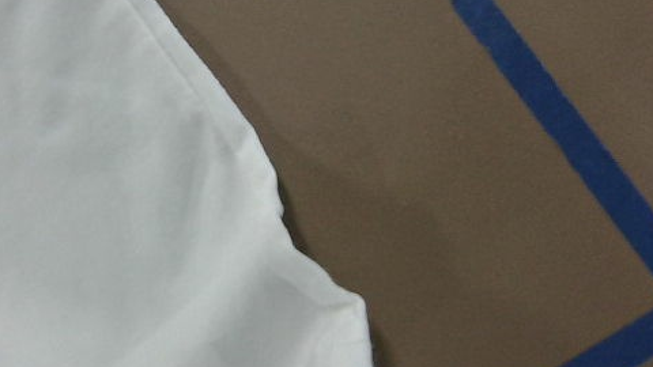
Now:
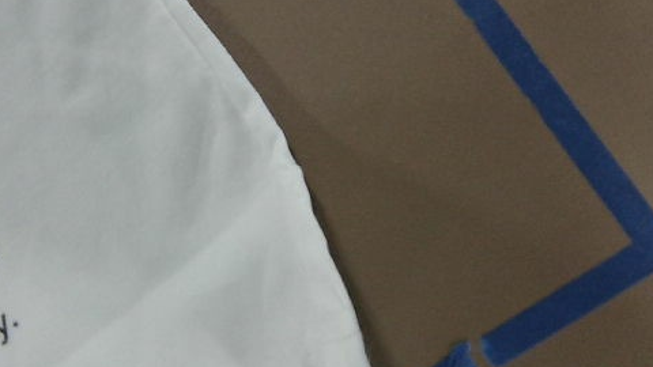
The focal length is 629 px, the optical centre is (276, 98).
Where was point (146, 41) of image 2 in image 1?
[131, 72]
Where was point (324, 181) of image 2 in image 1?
[325, 226]
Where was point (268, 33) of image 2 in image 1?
[263, 63]
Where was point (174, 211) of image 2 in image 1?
[161, 258]
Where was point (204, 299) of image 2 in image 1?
[193, 356]
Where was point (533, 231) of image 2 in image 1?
[558, 285]
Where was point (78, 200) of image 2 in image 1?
[56, 245]
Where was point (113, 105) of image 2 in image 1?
[95, 141]
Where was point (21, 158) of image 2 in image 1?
out of view
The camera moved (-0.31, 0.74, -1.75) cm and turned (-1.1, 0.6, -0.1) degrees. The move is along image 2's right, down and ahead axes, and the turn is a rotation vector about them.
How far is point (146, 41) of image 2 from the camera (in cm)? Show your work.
In image 1: (131, 72)
Lens distortion: small
Without the rotation = (131, 72) rotated by (1.1, -0.6, 0.1) degrees = (124, 60)
Disparity in x = 124 − 146 = -22 px
Pixels from centre = 124 − 276 = -152 px
Depth = (focal length × move right − pixels from centre × move ahead) ÷ disparity = (629 × (-0.31) − (-152) × (-1.75)) ÷ (-22) = (-194.99 − 266) ÷ (-22) = -460.99 ÷ (-22) = 21.0 cm
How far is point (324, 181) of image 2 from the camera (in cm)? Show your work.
In image 1: (325, 226)
Lens distortion: small
Without the rotation = (325, 226) rotated by (1.1, -0.6, 0.1) degrees = (318, 213)
Disparity in y = 213 − 181 = 32 px
Pixels from centre = 213 − 98 = 115 px
Depth = (focal length × move down − pixels from centre × move ahead) ÷ disparity = (629 × 0.74 − 115 × (-1.75)) ÷ 32 = (465.46 − (-201.25)) ÷ 32 = 666.71 ÷ 32 = 20.8 cm
